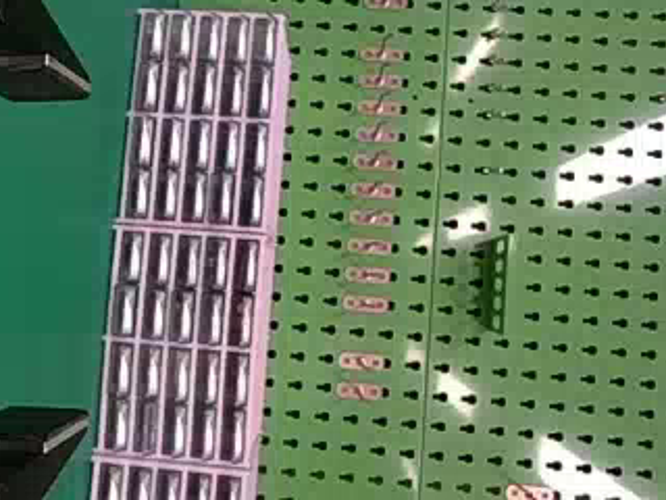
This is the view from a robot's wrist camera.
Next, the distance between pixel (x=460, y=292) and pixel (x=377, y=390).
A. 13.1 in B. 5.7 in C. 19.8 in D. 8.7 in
D. 8.7 in
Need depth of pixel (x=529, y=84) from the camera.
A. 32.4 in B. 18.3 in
A. 32.4 in
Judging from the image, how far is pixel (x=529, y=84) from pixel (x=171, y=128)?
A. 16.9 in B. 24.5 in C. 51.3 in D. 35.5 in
B. 24.5 in
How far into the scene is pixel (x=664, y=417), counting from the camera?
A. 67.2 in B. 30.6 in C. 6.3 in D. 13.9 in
B. 30.6 in
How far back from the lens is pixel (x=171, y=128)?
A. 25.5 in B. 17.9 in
A. 25.5 in
